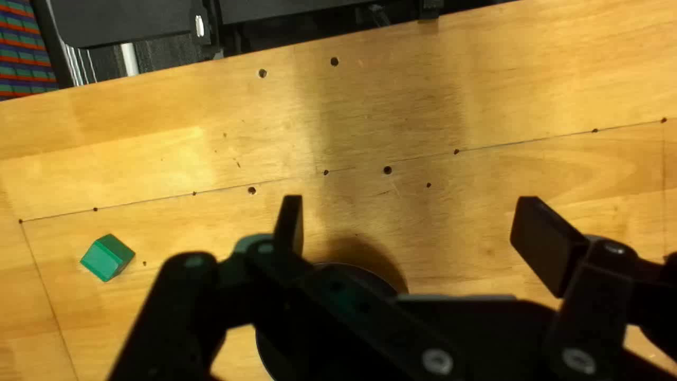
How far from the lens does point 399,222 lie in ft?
1.411

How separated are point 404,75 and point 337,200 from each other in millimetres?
151

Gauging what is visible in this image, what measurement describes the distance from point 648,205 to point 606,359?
1.422ft

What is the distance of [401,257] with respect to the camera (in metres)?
0.437

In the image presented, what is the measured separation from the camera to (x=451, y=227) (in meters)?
0.427

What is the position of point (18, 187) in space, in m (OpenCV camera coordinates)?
(-0.382, -0.005, 0.460)

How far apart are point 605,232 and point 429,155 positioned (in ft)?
0.671

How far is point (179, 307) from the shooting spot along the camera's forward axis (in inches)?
3.50

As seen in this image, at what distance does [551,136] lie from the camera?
15.80 inches

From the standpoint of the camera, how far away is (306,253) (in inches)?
17.52

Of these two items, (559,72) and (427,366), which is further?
(559,72)

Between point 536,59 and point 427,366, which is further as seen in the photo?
point 536,59

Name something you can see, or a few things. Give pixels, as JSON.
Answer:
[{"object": "bowl", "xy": [370, 279]}]

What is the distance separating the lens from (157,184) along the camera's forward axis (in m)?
0.445

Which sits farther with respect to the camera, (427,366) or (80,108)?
(80,108)

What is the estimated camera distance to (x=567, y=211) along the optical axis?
1.356ft

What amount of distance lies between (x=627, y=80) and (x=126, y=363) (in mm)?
474

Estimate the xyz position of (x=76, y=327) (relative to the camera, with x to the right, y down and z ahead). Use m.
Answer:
(-0.331, 0.170, 0.488)
